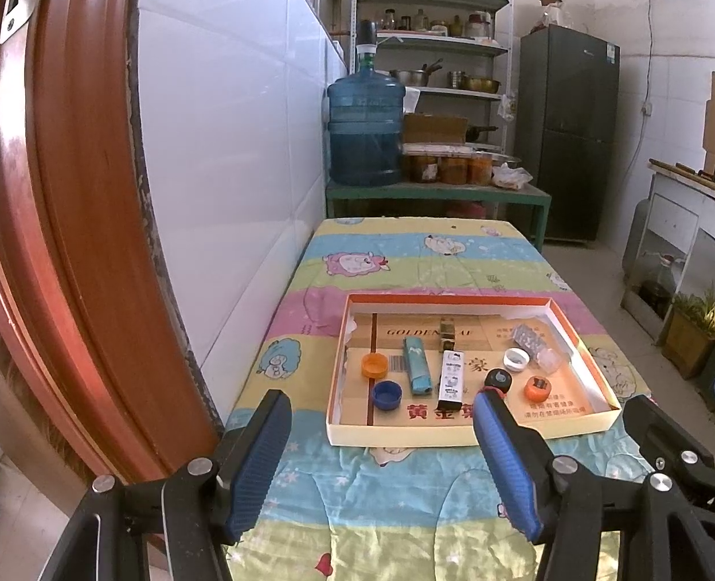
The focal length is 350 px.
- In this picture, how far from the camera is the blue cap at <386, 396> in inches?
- 13.7 in
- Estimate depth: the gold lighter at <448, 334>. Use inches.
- 16.1 in
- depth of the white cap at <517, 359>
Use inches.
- 15.2 in
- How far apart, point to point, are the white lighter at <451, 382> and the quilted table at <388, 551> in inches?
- 7.4 in
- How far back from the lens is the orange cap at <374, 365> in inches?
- 15.0 in
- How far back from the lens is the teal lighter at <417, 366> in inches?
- 14.6 in
